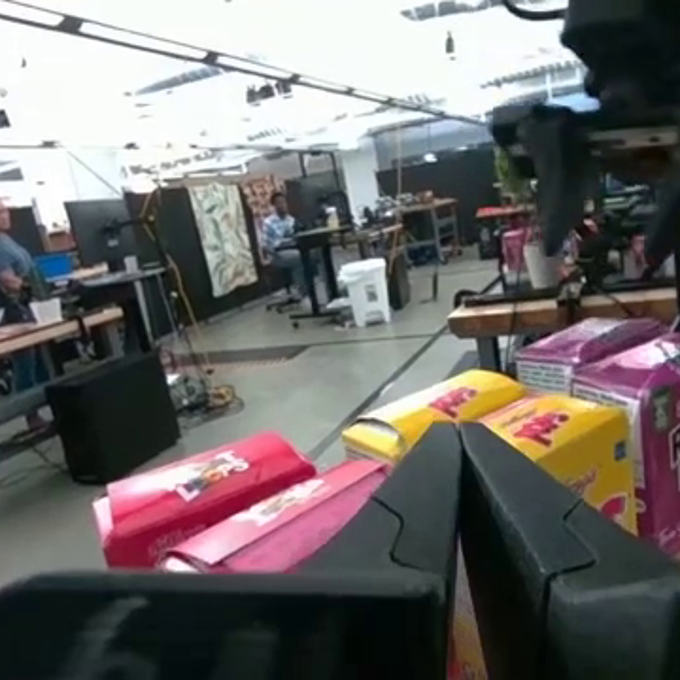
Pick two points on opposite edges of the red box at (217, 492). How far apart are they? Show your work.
Actual size ≈ 7.0 cm
Edge pixels: (100, 537), (304, 459)
Size in the image = √((304 − 100)² + (537 − 459)²) = 218 px
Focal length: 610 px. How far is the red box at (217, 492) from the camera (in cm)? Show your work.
Depth = focal length × actual size ÷ size in the image = 610 × 7.0 ÷ 218 = 19.6 cm
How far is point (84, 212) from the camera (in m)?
4.195
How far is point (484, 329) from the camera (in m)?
1.768
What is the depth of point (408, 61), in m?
5.455
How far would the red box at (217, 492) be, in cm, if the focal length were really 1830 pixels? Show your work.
Depth = focal length × actual size ÷ size in the image = 1830 × 7.0 ÷ 218 = 58.8 cm
